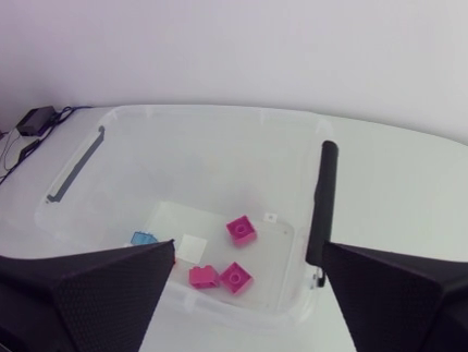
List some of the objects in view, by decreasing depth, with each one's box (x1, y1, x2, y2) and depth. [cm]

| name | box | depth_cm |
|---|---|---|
| pink toy block | [226, 215, 257, 246] | 33.7 |
| clear plastic storage box | [36, 106, 332, 329] | 32.7 |
| pink toy block | [220, 263, 253, 295] | 29.1 |
| pink toy block | [189, 265, 220, 289] | 28.2 |

